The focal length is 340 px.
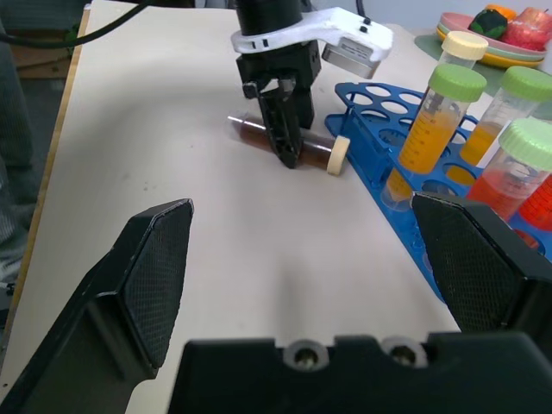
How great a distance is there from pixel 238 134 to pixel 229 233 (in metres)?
0.122

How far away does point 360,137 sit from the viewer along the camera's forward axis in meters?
0.306

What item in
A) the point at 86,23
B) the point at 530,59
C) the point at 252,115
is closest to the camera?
the point at 252,115

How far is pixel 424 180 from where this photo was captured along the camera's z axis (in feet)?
0.814

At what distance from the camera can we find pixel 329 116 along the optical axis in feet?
1.201

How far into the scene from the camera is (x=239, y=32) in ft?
0.821

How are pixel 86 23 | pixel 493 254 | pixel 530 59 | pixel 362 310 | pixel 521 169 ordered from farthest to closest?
1. pixel 530 59
2. pixel 86 23
3. pixel 362 310
4. pixel 521 169
5. pixel 493 254

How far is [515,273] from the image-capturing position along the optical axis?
6.2 cm

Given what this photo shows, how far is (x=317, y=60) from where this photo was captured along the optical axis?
270mm

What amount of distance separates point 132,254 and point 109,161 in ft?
0.793

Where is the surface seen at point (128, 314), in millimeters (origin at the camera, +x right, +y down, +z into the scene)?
(-26, 20, 63)

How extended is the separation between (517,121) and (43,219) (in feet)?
0.951

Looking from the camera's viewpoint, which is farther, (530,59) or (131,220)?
(530,59)

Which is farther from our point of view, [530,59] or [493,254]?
[530,59]

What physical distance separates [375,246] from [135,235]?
0.699 ft

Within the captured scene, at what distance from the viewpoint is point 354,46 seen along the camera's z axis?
0.230 m

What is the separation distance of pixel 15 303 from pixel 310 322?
0.168 meters

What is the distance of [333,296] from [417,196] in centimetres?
13.0

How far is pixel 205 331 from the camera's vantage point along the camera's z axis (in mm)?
190

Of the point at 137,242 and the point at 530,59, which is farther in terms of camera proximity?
the point at 530,59

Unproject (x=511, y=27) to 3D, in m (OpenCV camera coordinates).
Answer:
(0.402, -0.303, 0.577)

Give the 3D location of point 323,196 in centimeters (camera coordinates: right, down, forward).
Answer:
(4.1, -0.9, 28.7)

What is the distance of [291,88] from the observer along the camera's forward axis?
0.262 m
